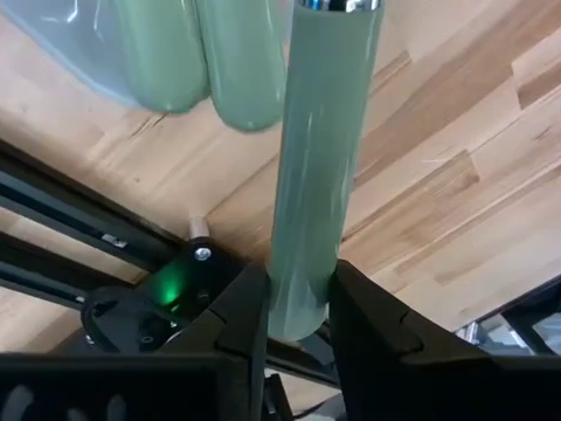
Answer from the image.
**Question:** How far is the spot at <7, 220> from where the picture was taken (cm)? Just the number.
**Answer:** 19.7

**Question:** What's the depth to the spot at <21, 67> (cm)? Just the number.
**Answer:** 15.2

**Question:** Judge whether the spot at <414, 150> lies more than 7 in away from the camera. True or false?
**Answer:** true

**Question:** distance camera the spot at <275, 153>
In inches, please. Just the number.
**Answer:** 8.8

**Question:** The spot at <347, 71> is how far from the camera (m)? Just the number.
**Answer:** 0.065

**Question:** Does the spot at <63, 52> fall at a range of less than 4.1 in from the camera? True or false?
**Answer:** false

